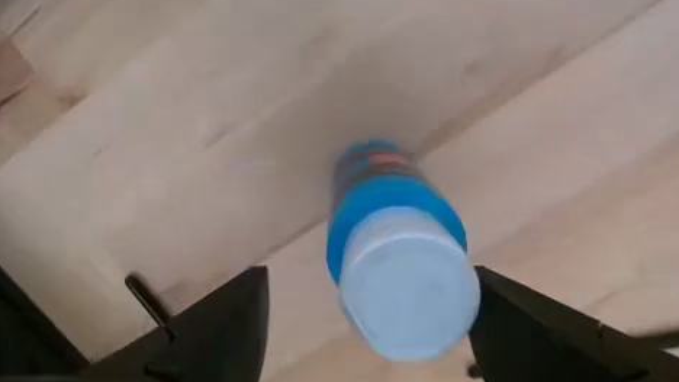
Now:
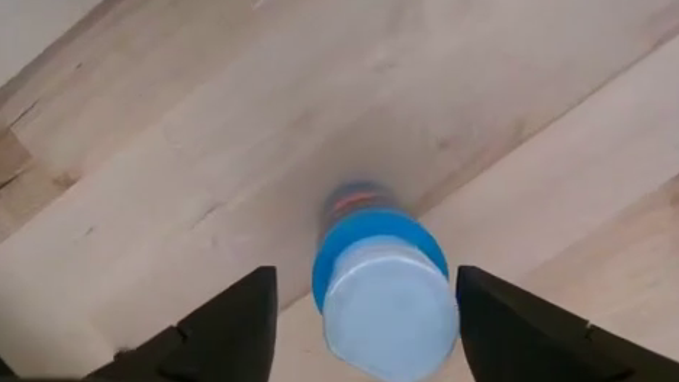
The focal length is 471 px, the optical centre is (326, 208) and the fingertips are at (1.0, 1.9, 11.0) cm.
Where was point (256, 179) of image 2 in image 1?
[267, 103]
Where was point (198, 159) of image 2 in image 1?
[207, 79]
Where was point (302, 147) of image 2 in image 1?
[314, 72]
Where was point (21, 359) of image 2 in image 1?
[33, 282]
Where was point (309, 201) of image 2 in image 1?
[324, 128]
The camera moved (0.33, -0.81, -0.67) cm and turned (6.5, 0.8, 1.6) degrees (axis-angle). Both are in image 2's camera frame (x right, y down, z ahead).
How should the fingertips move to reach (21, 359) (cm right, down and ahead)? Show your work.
In image 1: (33, 282)
Lens distortion: small, but there's too little parallax to triangulate reliably
Depth ≈ 20.1 cm
Right of the camera ≈ -13.2 cm
Down from the camera ≈ 6.5 cm
From the fingertips = (right, down, depth) − fingertips = (-13.2, 6.5, 20.1) − (1.0, 1.9, 11.0) = (-14.2, 4.6, 9.1) cm
Is that point where the fingertips would close? no
